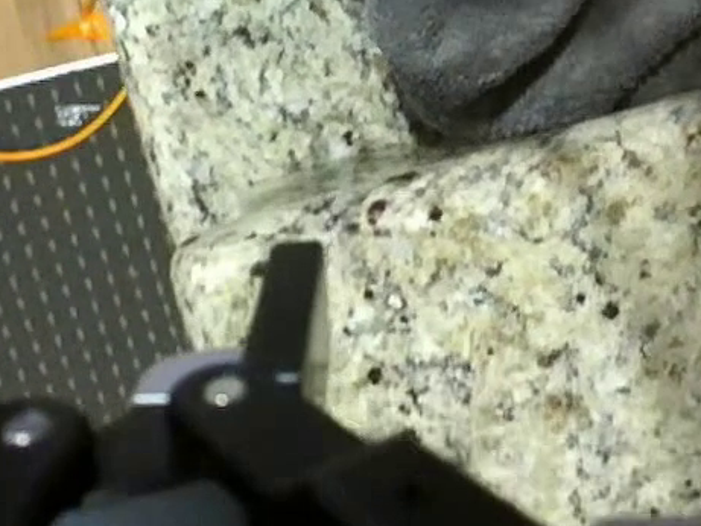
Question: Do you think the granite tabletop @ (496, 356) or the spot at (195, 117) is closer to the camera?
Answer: The granite tabletop @ (496, 356)

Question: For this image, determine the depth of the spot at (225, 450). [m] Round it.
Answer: 0.11 m

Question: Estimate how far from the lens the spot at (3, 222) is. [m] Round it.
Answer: 1.30 m

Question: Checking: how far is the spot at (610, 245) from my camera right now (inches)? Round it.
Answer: 14 in

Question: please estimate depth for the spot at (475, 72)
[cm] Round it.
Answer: 38 cm

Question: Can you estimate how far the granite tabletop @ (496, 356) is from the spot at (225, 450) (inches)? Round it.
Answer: 11 in

